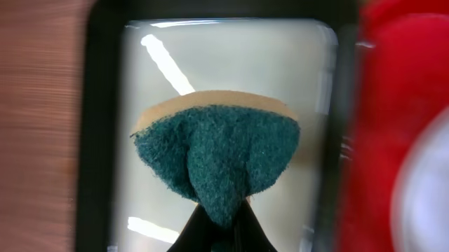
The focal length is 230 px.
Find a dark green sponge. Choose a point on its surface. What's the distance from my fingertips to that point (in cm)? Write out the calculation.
Where the fingertips would meet: at (222, 207), depth ≈ 9.5 cm
Dark green sponge: at (217, 149), depth ≈ 7.8 cm
Ahead = object depth - fingertip depth = 7.8 - 9.5 = -1.7 cm
Right of the fingertips ≈ -0.1 cm
Down from the fingertips ≈ -2.6 cm
Total distance = sqrt(ahead^2 + right^2 + down^2) = sqrt((-1.7)^2 + (-0.1)^2 + (-2.6)^2) = 3.1 cm
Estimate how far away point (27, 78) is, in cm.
24.2
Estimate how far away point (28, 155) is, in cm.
24.5
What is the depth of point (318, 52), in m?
0.161
